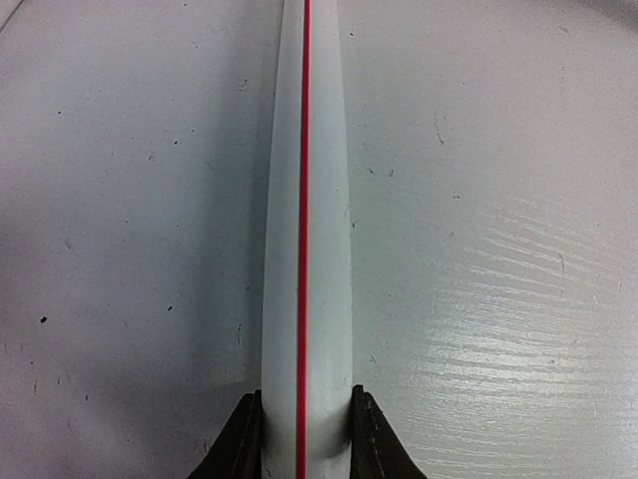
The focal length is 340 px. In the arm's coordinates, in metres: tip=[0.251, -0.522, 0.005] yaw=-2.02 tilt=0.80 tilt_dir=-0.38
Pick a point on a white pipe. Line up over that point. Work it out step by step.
White pipe: at (329, 351)
Where the gripper would land: (312, 403)
Offset right in the image ≈ 0.005 m
Offset up in the image ≈ 0.017 m
Image right, in the arm's axes = (cos(yaw), sin(yaw)) = (cos(-2.02), sin(-2.02)) = (-0.434, -0.901)
Image up, in the arm's axes = (-sin(yaw), cos(yaw)) = (0.901, -0.434)
Move = offset right · image right + offset up · image up = 0.005 · (-0.434, -0.901) + 0.017 · (0.901, -0.434) = (0.013, -0.012) m
Target = tip + move = (0.251, -0.522) + (0.013, -0.012) = (0.264, -0.534) m
Distance to move = √(0.013² + (-0.012)²) = 0.018 m
Already lined up (within 0.02 m)? 0.018 < 0.02, so yes
